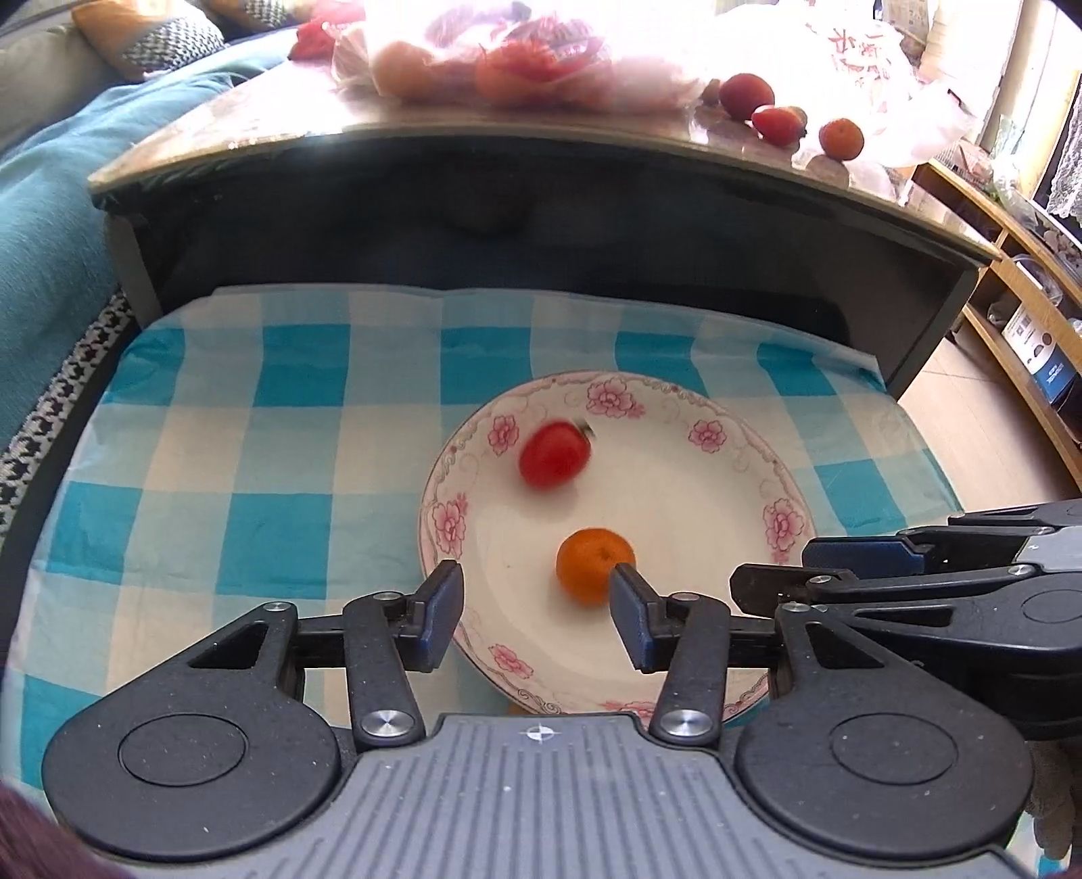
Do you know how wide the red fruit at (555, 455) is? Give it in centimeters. Somewhere near 3.4 centimeters.
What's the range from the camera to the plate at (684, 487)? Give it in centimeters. Its depth is about 25.9 centimeters.
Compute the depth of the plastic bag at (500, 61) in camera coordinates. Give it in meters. Roughly 0.183 meters from the viewpoint.
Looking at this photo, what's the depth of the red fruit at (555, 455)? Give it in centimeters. 23.8 centimeters.
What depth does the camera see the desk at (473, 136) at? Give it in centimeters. That's 19.8 centimeters.
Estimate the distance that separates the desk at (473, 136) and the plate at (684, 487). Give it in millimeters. Estimated: 205 millimeters.
